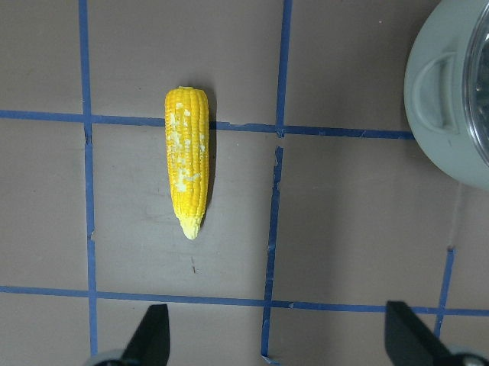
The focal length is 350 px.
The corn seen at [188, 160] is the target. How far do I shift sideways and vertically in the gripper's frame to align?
Move the gripper 8.0 centimetres to the left and 5.7 centimetres up.
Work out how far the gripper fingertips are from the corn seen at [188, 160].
The gap is 26.6 centimetres.
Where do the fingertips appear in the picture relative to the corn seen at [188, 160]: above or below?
In the picture, the fingertips are below the corn seen at [188, 160].
